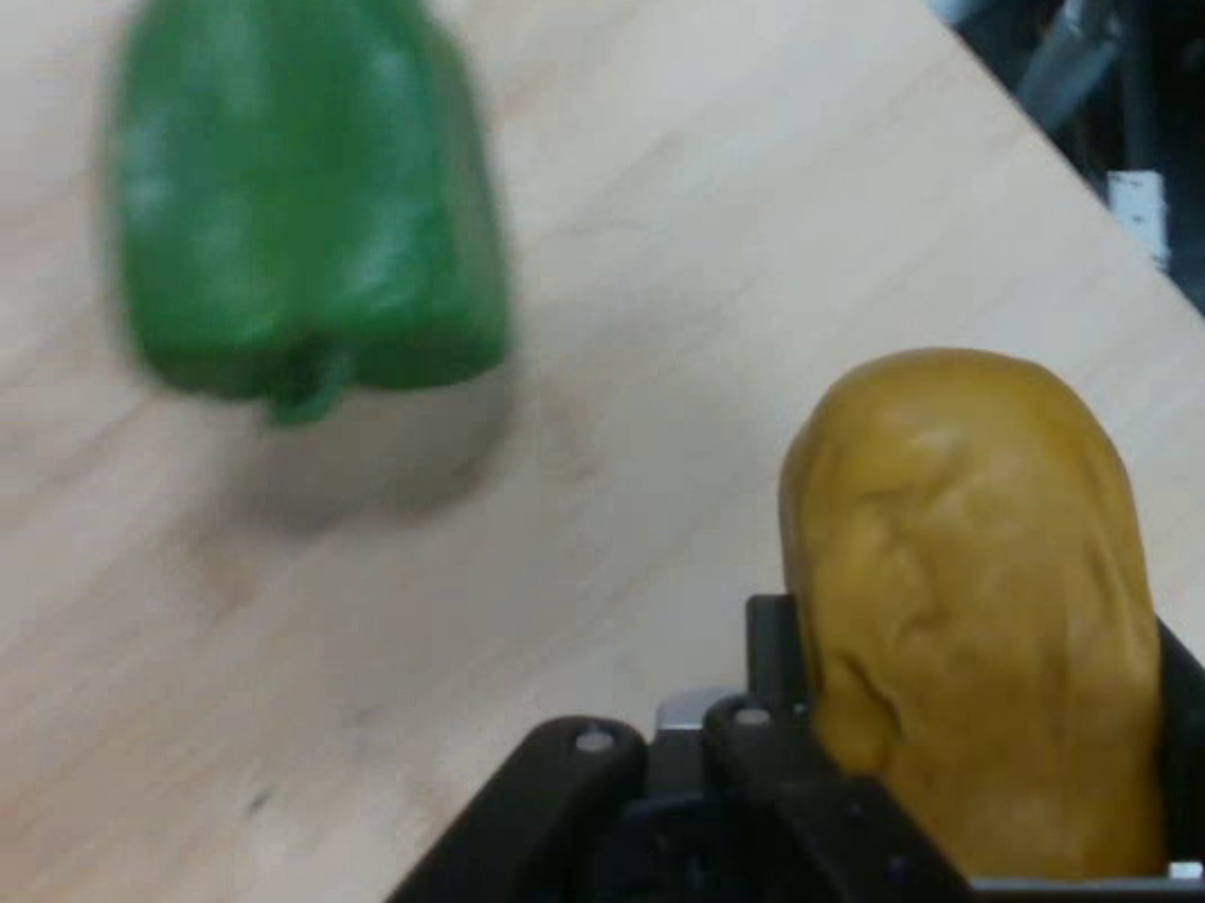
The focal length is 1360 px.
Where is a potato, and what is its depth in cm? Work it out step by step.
Pixel: (974, 602)
Opposite edges: (803, 641), (1152, 598)
Size in the image = √((1152 - 803)² + (641 - 598)²) = 352 px
Real size ≈ 4.0 cm
Distance = focal length · real size / size in the image = 1360 · 4.0 / 352 = 15.5 cm
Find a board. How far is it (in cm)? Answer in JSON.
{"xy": [674, 329], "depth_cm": 28.9}
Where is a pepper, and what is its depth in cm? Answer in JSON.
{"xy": [305, 176], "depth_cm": 22.8}
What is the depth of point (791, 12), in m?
0.29
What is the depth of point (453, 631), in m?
0.28
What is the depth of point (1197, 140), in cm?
64.1
